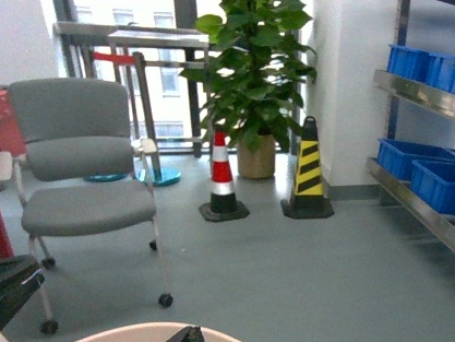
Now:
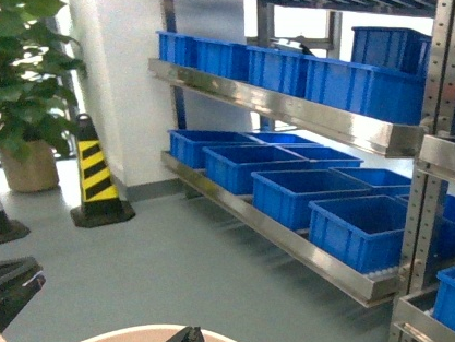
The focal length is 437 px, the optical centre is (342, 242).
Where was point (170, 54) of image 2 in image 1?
[399, 67]
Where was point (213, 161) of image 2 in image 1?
[421, 175]
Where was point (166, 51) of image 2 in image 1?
[395, 64]
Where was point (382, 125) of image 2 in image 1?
out of view
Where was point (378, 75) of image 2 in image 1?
out of view
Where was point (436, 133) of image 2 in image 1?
out of view
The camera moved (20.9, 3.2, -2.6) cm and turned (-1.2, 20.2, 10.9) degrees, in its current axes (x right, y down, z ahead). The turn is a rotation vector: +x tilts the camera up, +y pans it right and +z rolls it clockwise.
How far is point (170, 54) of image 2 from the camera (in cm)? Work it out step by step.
In image 1: (399, 67)
Lens distortion: small
Corrected for the turn = (399, 67) rotated by (1.2, -20.2, -10.9) degrees = (207, 58)
Shift in x = 207 - 170 = 37 px
Pixels from centre = 207 - 342 = -135 px
Depth = (focal length × move right - pixels from centre × move ahead) / shift = (437 × 20.9 - (-135) × (-2.6)) / 37 = (9133.3 - 351) / 37 = 8782.3 / 37 = 237.4 cm
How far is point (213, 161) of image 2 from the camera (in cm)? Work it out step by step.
In image 1: (421, 175)
Lens distortion: small
Corrected for the turn = (421, 175) rotated by (1.2, -20.2, -10.9) degrees = (251, 166)
Shift in x = 251 - 213 = 38 px
Pixels from centre = 251 - 342 = -91 px
Depth = (focal length × move right - pixels from centre × move ahead) / shift = (437 × 20.9 - (-91) × (-2.6)) / 38 = (9133.3 - 236.6) / 38 = 8896.7 / 38 = 234.1 cm
